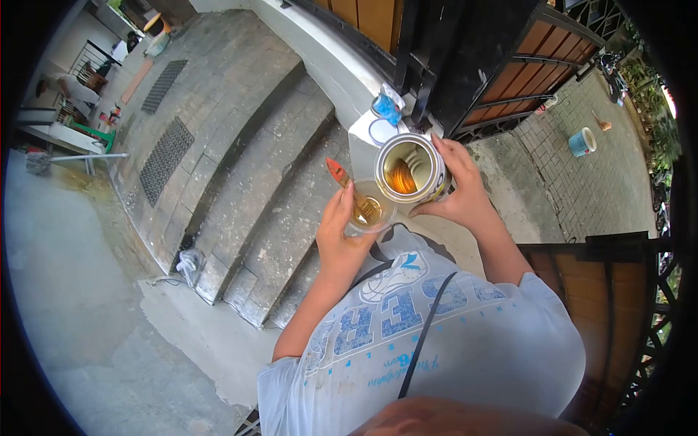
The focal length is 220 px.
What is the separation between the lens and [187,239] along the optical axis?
1.043 metres

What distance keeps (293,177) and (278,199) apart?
150 millimetres

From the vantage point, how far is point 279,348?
0.379 meters

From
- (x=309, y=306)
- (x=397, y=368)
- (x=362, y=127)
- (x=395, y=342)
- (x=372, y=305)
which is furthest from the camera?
(x=362, y=127)

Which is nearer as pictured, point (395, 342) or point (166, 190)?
point (395, 342)

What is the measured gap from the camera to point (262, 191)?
110.4 centimetres

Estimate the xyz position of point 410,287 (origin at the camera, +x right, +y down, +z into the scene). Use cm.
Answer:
(8.7, 10.3, 28.3)

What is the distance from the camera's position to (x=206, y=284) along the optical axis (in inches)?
42.52

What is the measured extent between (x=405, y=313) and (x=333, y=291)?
0.459 feet

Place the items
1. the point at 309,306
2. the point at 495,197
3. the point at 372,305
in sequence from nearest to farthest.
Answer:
1. the point at 372,305
2. the point at 309,306
3. the point at 495,197

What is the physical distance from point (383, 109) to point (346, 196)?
42.5 centimetres

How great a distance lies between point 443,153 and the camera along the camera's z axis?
0.289 meters

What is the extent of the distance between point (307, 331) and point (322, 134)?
110.4cm

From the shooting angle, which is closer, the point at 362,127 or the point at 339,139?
the point at 362,127

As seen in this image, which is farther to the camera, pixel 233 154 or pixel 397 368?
pixel 233 154

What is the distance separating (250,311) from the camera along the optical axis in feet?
3.893

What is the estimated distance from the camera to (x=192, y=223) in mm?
1034

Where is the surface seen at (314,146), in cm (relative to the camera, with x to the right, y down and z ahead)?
(-18.4, -37.6, 124.1)

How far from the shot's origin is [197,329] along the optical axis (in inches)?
31.70

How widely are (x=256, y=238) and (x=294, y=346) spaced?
38.77 inches

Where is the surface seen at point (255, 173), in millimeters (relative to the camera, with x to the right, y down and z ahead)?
(-491, -206, 1120)

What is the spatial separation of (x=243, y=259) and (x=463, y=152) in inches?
49.43

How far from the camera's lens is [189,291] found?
1.023m
